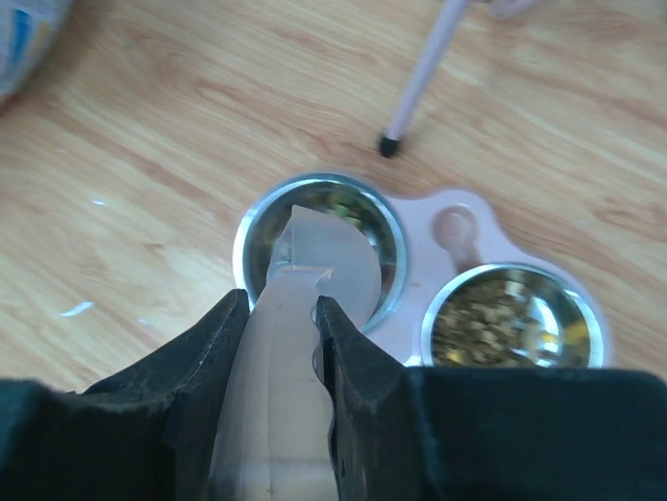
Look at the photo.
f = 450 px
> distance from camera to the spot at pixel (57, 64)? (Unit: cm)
43.9 cm
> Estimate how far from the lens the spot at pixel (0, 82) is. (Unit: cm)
36.0 cm
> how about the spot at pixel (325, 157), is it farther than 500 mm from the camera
No
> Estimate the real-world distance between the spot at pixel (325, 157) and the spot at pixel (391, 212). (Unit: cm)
9.8 cm
